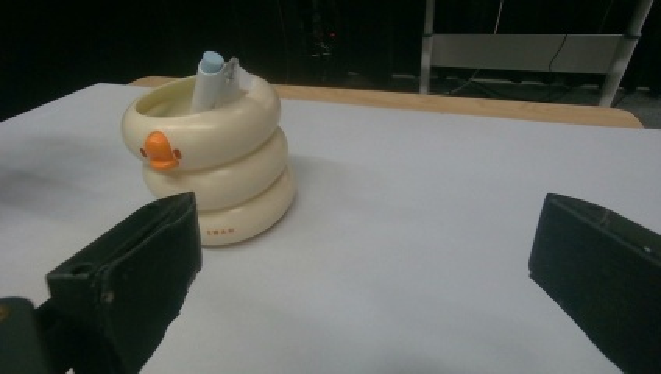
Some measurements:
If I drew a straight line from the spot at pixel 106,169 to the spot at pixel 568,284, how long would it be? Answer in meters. 0.398
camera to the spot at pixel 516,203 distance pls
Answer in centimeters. 25.2
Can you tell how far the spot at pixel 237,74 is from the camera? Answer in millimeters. 197
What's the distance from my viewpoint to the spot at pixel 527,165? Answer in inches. 11.3
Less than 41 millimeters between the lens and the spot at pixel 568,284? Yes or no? no
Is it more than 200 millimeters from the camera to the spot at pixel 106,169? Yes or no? yes
